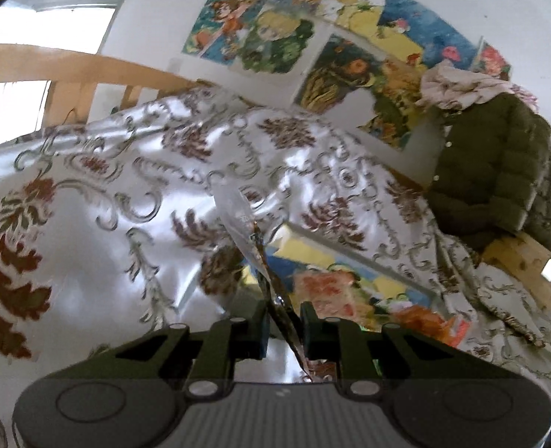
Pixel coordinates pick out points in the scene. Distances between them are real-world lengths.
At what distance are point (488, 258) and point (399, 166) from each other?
61.8 cm

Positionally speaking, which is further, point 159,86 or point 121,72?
point 159,86

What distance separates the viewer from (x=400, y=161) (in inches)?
44.99

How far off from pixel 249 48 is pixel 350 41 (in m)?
0.425

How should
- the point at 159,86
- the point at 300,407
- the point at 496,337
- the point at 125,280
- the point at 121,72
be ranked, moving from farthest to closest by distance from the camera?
the point at 159,86
the point at 121,72
the point at 496,337
the point at 125,280
the point at 300,407

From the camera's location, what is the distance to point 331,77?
1.028 meters

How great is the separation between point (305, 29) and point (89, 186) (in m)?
1.117

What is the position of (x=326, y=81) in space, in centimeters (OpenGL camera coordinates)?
(20.6, 60.1, -103.7)

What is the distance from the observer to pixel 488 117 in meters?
0.697

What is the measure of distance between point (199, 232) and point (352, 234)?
14.58 inches

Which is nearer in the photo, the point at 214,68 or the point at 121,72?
the point at 121,72

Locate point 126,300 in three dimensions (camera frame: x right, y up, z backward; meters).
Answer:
(-0.117, -0.058, -0.188)

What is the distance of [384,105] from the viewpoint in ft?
3.468

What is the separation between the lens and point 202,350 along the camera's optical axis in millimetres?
78

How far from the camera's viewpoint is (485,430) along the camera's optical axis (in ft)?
0.101

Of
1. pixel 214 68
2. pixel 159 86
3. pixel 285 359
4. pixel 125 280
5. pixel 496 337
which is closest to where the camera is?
pixel 125 280

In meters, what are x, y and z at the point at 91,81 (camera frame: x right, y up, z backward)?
(-0.342, 0.270, -0.377)

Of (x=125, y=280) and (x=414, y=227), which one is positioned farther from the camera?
(x=414, y=227)

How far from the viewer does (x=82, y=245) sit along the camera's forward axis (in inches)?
6.89

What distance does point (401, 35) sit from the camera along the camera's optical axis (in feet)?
3.018

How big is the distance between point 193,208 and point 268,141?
0.343m

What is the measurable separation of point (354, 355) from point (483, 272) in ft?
2.328

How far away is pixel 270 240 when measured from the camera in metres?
0.427
